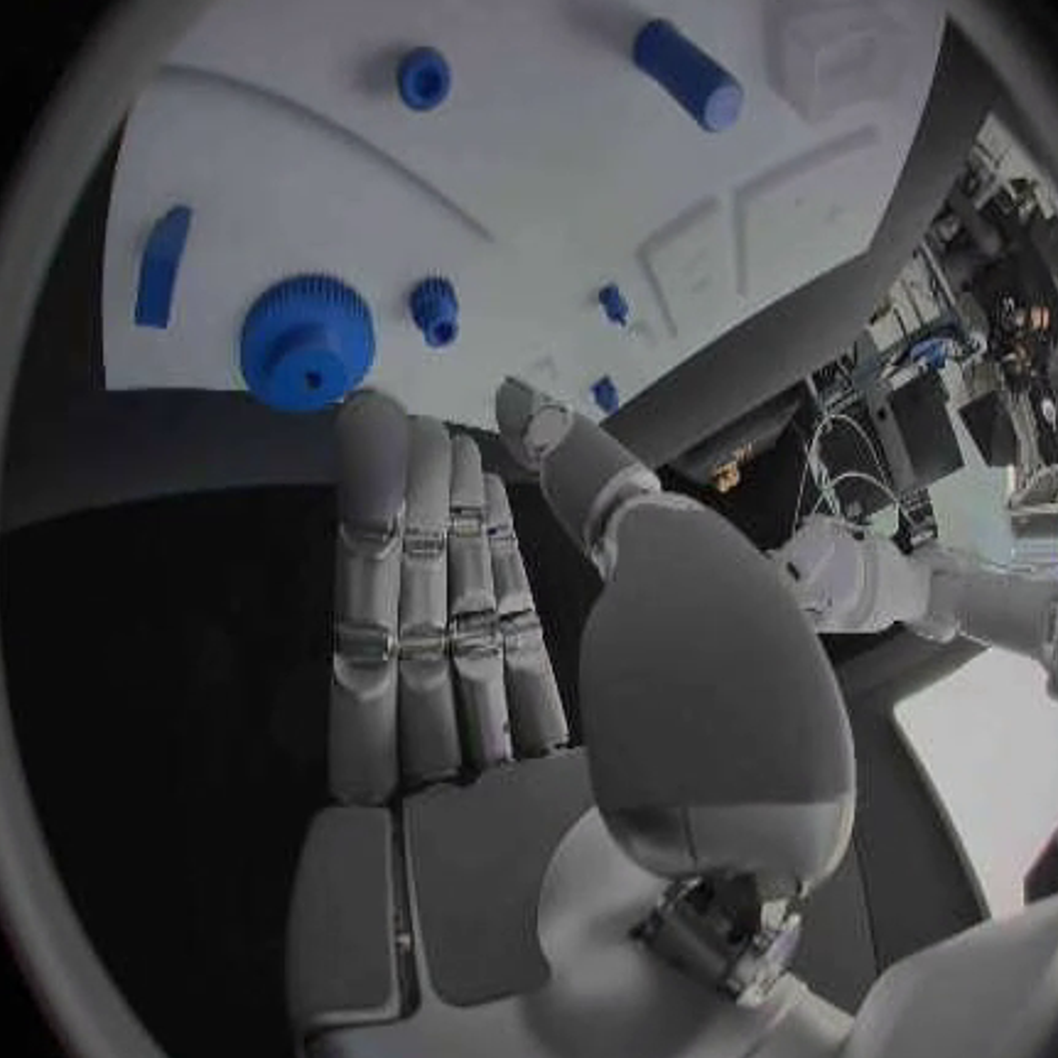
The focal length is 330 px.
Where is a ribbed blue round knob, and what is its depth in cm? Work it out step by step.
Location: (433, 303)
Endpoints: (434, 278), (434, 347)
Size in the image = 347 - 278 = 69 px
Physical size ≈ 2.6 cm
Distance = focal length × physical size / size in the image = 330 × 2.6 / 69 = 12.4 cm
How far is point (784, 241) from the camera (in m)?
0.17
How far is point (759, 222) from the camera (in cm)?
14.9
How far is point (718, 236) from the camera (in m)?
0.15
